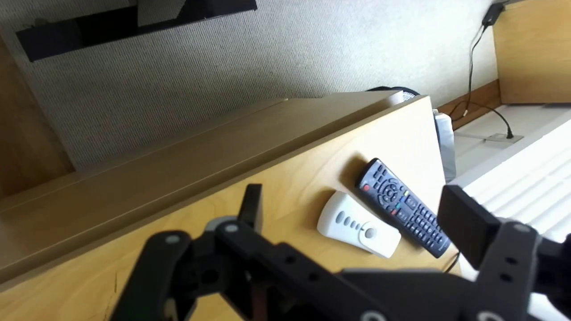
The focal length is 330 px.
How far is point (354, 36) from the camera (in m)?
1.241
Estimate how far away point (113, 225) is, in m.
0.365
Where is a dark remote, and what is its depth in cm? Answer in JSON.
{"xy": [403, 207], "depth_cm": 45.2}
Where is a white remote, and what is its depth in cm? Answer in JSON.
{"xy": [359, 225], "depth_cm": 41.7}
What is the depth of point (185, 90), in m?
1.032
